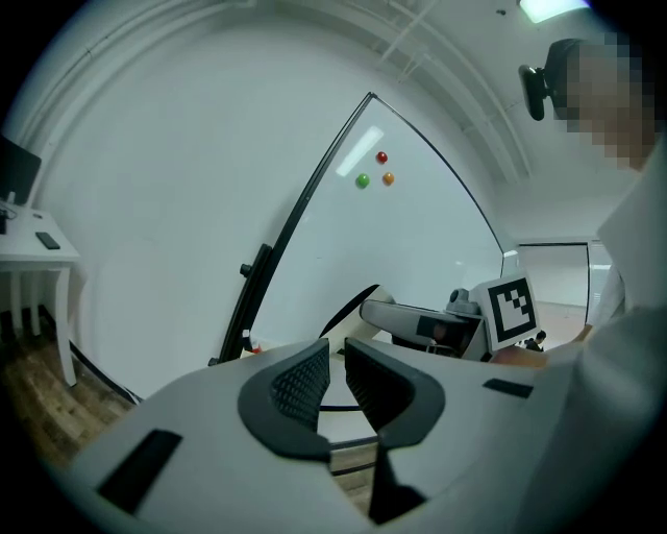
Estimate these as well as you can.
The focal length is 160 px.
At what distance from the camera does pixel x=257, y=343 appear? About 8.8 in from the camera.
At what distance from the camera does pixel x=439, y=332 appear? About 5.0 in from the camera.
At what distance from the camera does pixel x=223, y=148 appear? About 9.1 in from the camera.
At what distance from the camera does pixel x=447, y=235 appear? About 17.8 in from the camera.
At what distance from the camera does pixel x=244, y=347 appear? About 8.3 in from the camera.
